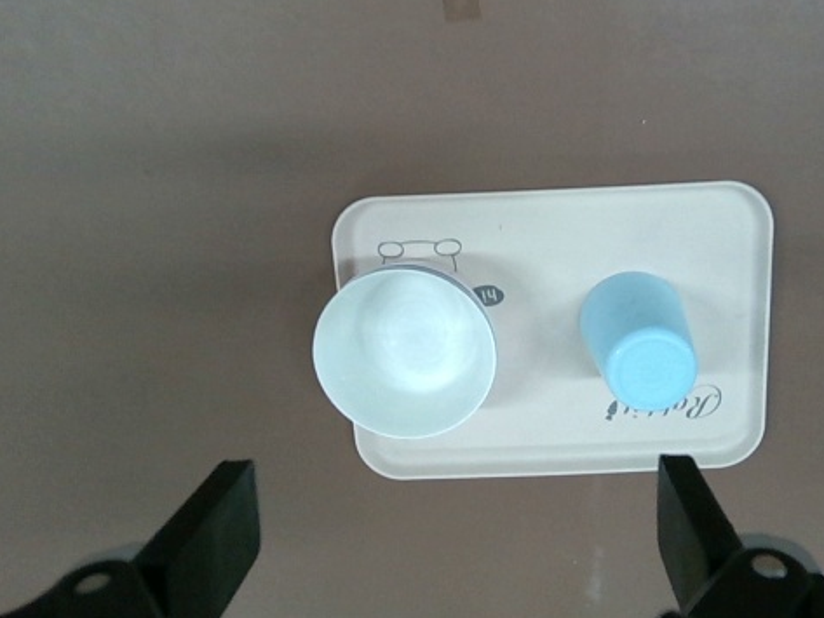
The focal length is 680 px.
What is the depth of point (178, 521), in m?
0.122
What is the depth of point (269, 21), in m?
0.447
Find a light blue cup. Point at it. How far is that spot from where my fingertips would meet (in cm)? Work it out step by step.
Where the fingertips would meet: at (461, 469), depth ≈ 16.4 cm
Light blue cup: at (634, 333), depth ≈ 40.6 cm
Ahead = object depth - fingertip depth = 40.6 - 16.4 = 24.2 cm
Right of the fingertips ≈ 8.9 cm
Down from the fingertips ≈ 0.9 cm
Total distance = √(ahead² + right² + down²) = √(24.2² + 8.9² + 0.9²) = 25.8 cm
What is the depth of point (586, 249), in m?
0.478
